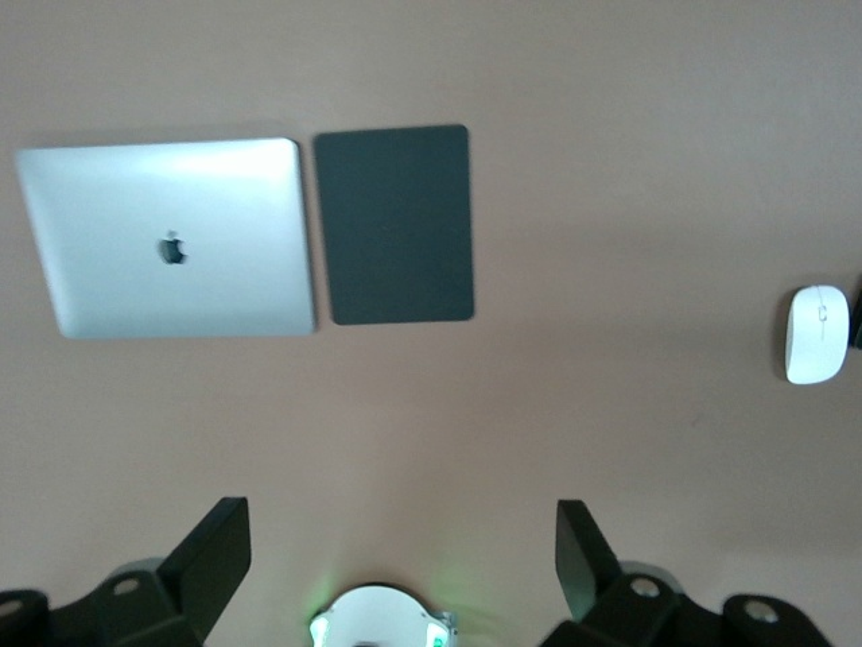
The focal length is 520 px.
the laptop at [166, 239] width across	8 inches
the laptop at [166, 239] z distance from camera	22 inches
